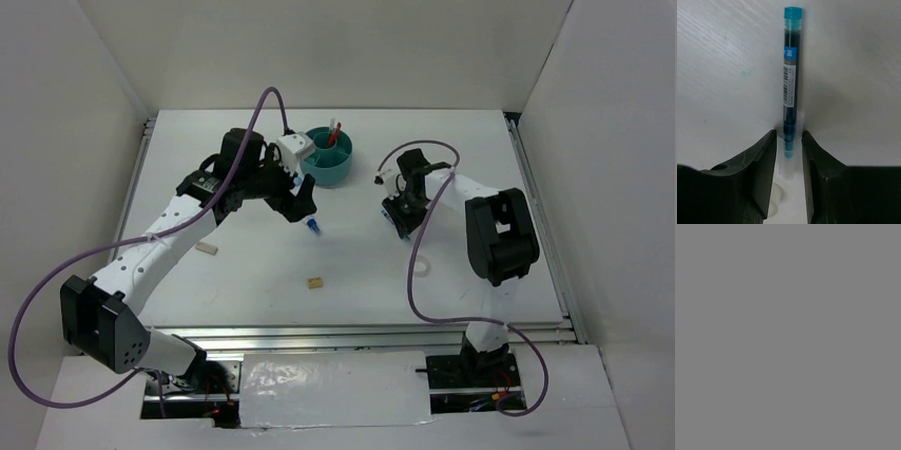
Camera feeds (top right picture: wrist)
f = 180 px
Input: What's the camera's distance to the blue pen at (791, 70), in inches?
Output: ~4.3 in
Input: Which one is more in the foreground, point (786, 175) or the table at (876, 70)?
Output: the table at (876, 70)
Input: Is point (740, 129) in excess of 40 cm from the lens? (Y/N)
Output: N
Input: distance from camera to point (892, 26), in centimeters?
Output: ~9.7 cm
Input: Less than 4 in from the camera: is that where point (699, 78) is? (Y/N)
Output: N
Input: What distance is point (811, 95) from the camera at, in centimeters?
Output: ~12.7 cm
